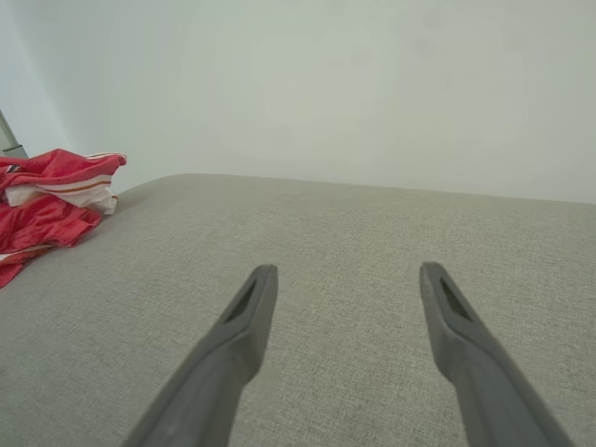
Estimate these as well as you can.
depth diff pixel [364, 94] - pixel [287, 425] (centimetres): 41.6
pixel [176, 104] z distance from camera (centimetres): 85.2
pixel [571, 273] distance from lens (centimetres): 23.4
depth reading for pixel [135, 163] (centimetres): 102.3
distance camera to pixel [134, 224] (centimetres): 47.7
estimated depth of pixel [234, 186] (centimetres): 54.2
